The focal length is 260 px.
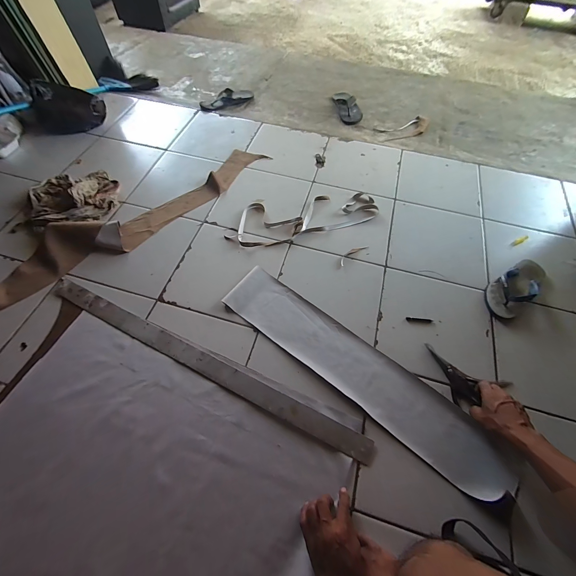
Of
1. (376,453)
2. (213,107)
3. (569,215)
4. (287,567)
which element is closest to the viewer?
(287,567)

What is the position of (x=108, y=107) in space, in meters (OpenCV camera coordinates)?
(-0.769, -0.777, 1.136)

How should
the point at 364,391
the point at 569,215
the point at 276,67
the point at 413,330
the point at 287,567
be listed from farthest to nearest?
1. the point at 276,67
2. the point at 569,215
3. the point at 413,330
4. the point at 364,391
5. the point at 287,567

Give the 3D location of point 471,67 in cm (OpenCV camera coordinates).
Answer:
(127.2, -152.6, 182.9)

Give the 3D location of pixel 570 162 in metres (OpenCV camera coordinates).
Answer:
(1.161, -0.518, 1.088)

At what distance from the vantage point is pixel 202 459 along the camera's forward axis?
0.557m

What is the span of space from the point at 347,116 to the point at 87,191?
1.079m

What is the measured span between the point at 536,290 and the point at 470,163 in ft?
1.893

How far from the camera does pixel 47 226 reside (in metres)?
0.792

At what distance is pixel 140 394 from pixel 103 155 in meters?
0.917

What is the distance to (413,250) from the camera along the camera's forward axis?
0.826 m

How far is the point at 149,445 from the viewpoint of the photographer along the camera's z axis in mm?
563

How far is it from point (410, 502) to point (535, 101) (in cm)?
187.4

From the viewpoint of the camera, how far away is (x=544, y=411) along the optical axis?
2.033 ft

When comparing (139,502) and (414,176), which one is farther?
(414,176)

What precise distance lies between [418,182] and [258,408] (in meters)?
0.938

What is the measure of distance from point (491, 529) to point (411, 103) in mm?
1570

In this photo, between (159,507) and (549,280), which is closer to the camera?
(159,507)

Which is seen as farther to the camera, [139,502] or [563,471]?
[139,502]

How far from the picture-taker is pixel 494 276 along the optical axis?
77.6 cm

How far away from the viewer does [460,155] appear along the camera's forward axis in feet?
3.549

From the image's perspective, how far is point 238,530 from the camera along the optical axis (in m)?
0.501

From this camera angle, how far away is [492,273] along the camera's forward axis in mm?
787
